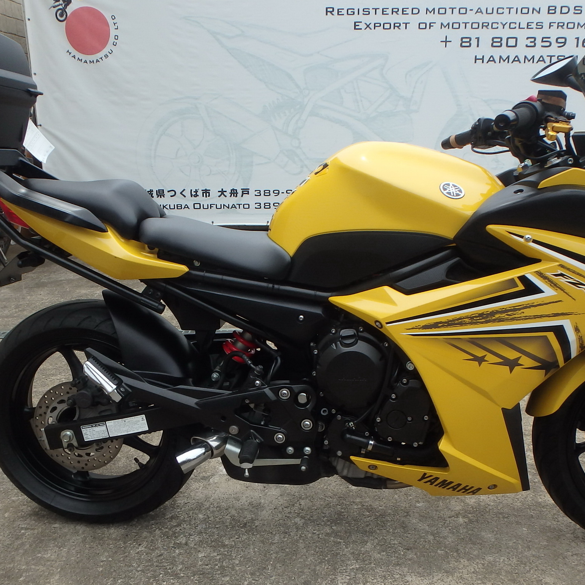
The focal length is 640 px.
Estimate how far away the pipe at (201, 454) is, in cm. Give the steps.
Edge pixels: (177, 462), (227, 435)
Physical size ≈ 14.0 cm
Apparent size = √((227 − 177)² + (462 − 435)²) = 57 px
Depth = focal length × physical size / apparent size = 640 × 14.0 / 57 = 157.2 cm
